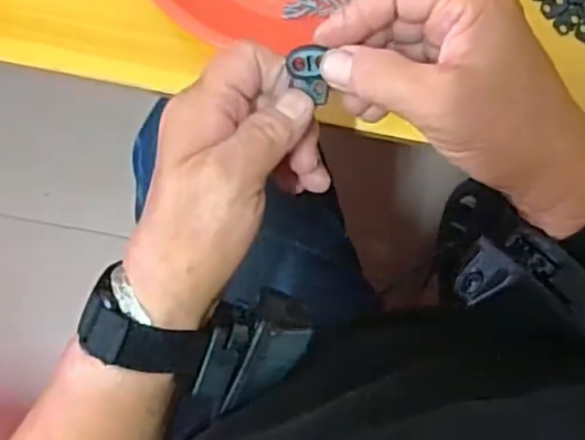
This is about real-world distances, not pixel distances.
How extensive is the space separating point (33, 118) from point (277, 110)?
732 millimetres

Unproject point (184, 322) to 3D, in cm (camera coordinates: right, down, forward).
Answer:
(-4.6, 4.4, 28.5)

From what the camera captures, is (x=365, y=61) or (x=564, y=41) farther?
(x=564, y=41)

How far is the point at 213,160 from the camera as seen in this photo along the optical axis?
0.854ft

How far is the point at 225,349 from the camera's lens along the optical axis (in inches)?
11.34

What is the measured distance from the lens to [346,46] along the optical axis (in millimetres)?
268

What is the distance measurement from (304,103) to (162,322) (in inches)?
4.38

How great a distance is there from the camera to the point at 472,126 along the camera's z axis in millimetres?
242

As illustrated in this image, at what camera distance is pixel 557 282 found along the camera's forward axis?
0.259 metres

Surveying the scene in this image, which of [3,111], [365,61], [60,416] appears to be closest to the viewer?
[365,61]

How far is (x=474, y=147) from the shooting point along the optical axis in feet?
0.804

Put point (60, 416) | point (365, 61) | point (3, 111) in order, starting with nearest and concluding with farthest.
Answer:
point (365, 61)
point (60, 416)
point (3, 111)

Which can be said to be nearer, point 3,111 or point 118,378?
point 118,378

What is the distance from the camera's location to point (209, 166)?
259 millimetres

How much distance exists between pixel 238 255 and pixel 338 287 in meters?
0.217

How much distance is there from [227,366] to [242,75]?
12.8 cm

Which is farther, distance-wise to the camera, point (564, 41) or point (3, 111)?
point (3, 111)

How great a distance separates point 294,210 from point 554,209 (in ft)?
0.804

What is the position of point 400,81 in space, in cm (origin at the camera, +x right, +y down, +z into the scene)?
(4.3, -5.6, 25.1)

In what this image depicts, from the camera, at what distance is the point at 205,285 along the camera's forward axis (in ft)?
0.910

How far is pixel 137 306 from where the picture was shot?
0.919ft

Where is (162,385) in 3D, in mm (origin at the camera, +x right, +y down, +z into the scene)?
(-56, 72, 292)

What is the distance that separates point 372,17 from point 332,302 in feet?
0.847
